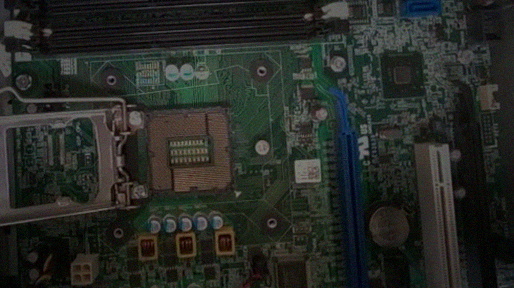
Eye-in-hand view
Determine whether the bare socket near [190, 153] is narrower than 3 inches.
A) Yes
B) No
A)

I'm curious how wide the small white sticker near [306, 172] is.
0.5 inches

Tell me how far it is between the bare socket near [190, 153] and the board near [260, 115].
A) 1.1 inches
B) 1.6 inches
B)

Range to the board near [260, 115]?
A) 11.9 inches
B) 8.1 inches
B)

